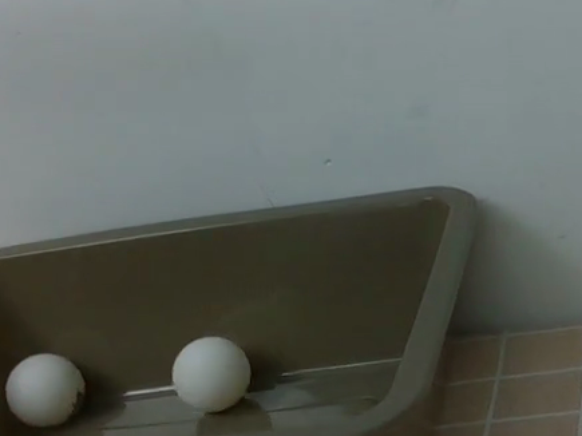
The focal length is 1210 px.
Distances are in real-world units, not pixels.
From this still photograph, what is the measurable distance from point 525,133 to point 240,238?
0.537 feet

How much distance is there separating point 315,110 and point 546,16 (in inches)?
5.22

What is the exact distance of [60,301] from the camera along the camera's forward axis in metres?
0.71

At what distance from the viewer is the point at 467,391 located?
0.62m

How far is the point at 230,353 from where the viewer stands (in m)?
0.67

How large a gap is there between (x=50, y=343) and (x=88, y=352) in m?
0.02

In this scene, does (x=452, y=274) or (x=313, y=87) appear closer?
(x=452, y=274)

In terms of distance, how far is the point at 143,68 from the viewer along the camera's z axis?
663mm

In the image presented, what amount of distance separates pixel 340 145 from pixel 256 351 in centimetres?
12.8

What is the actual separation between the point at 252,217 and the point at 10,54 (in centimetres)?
14.9

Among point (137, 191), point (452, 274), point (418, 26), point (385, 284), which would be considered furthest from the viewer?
point (137, 191)

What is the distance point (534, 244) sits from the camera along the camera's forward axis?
64.4 centimetres

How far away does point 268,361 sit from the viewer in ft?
2.26

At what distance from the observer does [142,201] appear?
2.308ft

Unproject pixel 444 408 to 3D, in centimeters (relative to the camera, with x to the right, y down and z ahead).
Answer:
(7.7, 9.7, 61.3)

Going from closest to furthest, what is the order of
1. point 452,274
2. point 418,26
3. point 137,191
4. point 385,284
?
1. point 452,274
2. point 418,26
3. point 385,284
4. point 137,191

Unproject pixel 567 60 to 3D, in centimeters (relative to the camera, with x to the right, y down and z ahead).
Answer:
(13.5, -7.8, 59.1)

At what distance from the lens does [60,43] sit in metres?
0.67

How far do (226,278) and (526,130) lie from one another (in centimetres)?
18.4

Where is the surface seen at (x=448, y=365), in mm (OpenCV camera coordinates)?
(84, 80, 651)

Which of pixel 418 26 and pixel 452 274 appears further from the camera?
pixel 418 26

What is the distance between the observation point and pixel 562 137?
0.61 meters

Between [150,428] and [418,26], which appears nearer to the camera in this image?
[418,26]
